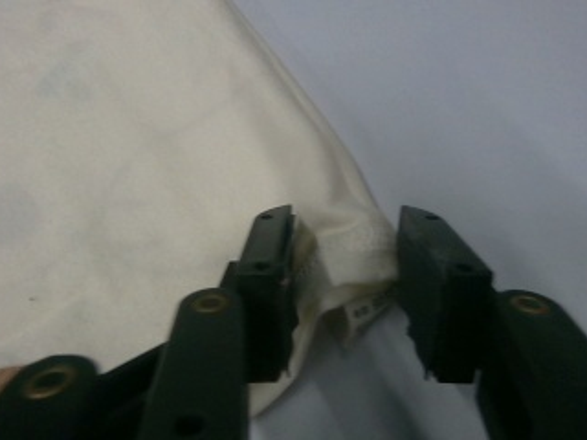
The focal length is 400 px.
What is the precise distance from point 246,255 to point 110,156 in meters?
0.078

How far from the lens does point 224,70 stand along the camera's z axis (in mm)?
141

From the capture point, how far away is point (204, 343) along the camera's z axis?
0.059 metres

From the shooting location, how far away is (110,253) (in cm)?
11.7

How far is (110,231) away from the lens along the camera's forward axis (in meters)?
0.120

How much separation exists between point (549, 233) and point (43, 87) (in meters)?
0.174

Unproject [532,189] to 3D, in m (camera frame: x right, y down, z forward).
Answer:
(0.070, -0.009, 0.113)

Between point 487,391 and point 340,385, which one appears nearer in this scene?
point 487,391

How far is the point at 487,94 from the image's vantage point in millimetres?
128

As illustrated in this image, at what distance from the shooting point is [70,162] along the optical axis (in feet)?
0.431

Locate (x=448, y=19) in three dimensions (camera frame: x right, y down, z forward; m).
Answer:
(0.056, -0.073, 0.142)

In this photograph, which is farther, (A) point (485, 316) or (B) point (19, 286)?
(B) point (19, 286)

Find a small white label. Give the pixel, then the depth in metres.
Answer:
(362, 312), 0.086 metres

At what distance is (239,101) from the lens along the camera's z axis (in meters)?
0.135

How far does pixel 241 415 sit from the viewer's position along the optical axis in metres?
0.048

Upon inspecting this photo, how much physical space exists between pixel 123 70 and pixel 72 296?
0.082m

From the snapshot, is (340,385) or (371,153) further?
(371,153)
